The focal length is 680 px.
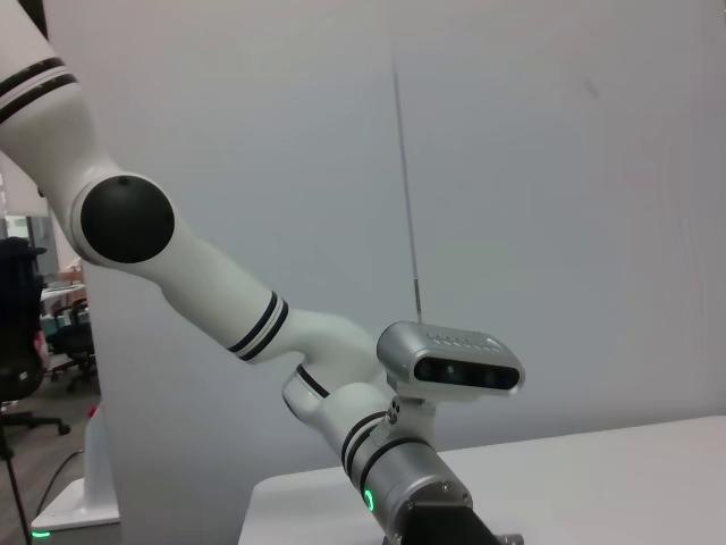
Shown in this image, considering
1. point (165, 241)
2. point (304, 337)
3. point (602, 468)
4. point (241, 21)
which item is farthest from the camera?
point (241, 21)

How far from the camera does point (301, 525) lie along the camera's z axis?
69.1cm

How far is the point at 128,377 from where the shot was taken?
89.5cm

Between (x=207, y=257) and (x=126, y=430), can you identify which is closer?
(x=207, y=257)

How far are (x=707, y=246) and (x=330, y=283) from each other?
495 mm

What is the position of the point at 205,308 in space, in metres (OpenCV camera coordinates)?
(-0.129, 0.027, 0.537)

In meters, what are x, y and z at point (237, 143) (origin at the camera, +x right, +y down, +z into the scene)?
(-0.172, -0.169, 0.891)

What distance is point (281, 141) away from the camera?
893mm

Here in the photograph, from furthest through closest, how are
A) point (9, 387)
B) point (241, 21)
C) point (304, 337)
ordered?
point (9, 387)
point (241, 21)
point (304, 337)

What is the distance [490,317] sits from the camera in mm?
918

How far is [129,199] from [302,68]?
1.479ft

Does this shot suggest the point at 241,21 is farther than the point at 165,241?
Yes

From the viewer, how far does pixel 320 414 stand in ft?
1.847

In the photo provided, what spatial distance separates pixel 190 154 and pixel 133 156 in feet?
0.234

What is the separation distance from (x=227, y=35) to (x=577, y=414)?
67.3 cm

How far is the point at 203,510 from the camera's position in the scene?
91.3 centimetres

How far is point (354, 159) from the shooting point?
89.9 cm

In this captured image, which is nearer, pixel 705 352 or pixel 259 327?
pixel 259 327

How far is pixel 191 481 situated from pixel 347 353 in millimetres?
441

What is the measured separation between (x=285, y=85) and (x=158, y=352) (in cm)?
38.1

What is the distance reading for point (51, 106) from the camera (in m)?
0.470

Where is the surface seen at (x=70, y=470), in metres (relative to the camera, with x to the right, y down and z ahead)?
(-1.368, 0.897, 3.166)

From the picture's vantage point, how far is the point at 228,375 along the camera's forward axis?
2.948 ft
